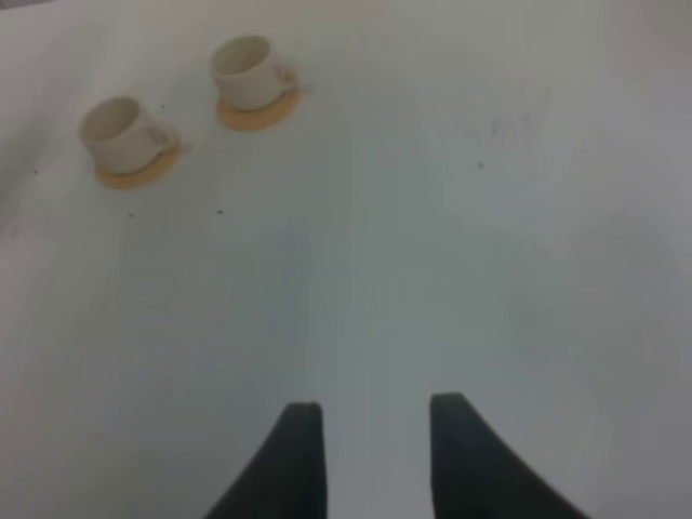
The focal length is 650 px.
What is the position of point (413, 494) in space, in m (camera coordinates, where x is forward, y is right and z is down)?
(0.311, 0.033, 0.110)

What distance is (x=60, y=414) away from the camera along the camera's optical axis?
38.8 cm

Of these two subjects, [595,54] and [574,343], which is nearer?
[574,343]

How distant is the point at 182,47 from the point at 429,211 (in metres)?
0.326

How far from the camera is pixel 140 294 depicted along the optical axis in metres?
0.431

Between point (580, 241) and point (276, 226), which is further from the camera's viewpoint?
point (276, 226)

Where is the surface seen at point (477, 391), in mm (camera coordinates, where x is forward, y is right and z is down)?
(334, 69, 66)

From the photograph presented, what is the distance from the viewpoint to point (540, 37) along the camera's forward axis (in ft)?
1.623

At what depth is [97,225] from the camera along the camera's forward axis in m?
0.483

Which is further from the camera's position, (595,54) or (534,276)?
(595,54)

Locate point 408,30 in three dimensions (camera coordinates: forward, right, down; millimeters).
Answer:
(540, 53, -192)

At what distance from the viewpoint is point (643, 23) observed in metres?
0.476

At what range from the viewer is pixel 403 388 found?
34.5 centimetres

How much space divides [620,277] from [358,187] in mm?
175

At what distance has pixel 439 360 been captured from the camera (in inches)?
13.79

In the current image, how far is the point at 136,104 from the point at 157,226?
10.1cm

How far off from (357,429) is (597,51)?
323mm

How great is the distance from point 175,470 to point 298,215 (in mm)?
180

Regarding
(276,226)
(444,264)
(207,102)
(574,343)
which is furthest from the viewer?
(207,102)

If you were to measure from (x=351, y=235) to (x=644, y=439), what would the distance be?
0.203 m

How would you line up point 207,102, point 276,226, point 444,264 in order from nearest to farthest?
point 444,264
point 276,226
point 207,102

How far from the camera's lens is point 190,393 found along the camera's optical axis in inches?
14.77

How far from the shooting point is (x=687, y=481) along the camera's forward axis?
287 millimetres
